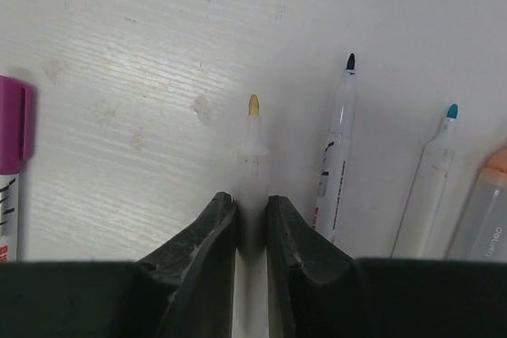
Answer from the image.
the magenta-capped pen lateral position vs fingertips: left: 9.9 centimetres
the magenta-capped pen forward offset from the gripper tips along the gripper's axis: 3.0 centimetres
